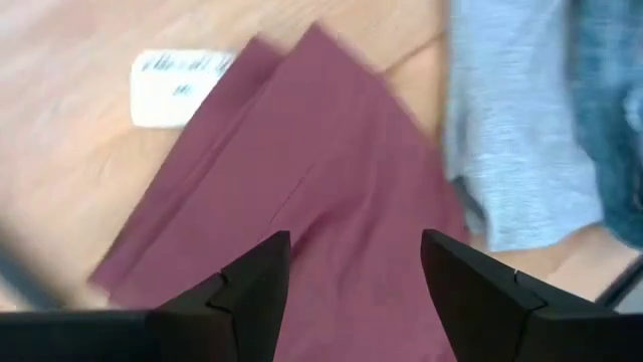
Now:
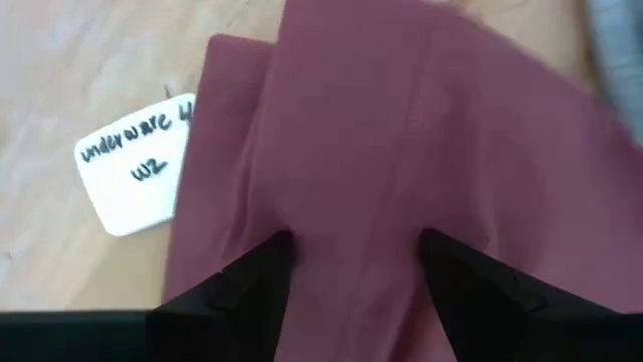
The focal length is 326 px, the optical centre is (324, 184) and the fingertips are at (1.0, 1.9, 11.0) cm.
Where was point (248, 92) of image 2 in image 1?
[262, 71]
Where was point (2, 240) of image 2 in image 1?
[54, 95]
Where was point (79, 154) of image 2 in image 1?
[139, 63]
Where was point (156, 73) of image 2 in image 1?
[212, 34]
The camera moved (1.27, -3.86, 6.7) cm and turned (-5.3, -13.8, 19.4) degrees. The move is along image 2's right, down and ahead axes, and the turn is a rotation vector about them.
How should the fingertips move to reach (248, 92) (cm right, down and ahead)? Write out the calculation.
Same point in image 1: (262, 71)
Lens distortion: small
Without the rotation = (262, 71) rotated by (5.3, 13.8, -19.4) degrees = (300, 55)
Parallax in x = 300 - 248 = 52 px
Pixels from centre = 300 - 324 = -24 px
Depth = (focal length · move right - pixels from centre · move ahead) / parallax = (326 · 1.27 - (-24) · 6.7) / 52 = (414.02 - (-160.8)) / 52 = 574.82 / 52 = 11.1 cm
Right of the camera = (x - centre x) · depth / focal length = (248 - 324) · 11.1 / 326 = -2.6 cm
Down from the camera = (y - centre y) · depth / focal length = (92 - 184) · 11.1 / 326 = -3.1 cm
From the fingertips = (right, down, depth) - fingertips = (-2.6, -3.1, 11.1) - (1.0, 1.9, 11.0) = (-3.6, -5.0, 0.1) cm
Would closing now pinch that exact spot? no
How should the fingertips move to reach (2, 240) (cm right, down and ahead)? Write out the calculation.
Same point in image 1: (54, 95)
Lens distortion: small
Without the rotation = (54, 95) rotated by (5.3, 13.8, -19.4) degrees = (146, 149)
Parallax in x = 146 - 2 = 144 px
Pixels from centre = 146 - 324 = -178 px
Depth = (focal length · move right - pixels from centre · move ahead) / parallax = (326 · 1.27 - (-178) · 6.7) / 144 = (414.02 - (-1192.6)) / 144 = 1606.62 / 144 = 11.2 cm
Right of the camera = (x - centre x) · depth / focal length = (2 - 324) · 11.2 / 326 = -11.1 cm
Down from the camera = (y - centre y) · depth / focal length = (240 - 184) · 11.2 / 326 = 1.9 cm
From the fingertips = (right, down, depth) - fingertips = (-11.1, 1.9, 11.2) - (1.0, 1.9, 11.0) = (-12.1, 0.0, 0.2) cm
Would closing now pinch that exact spot? no
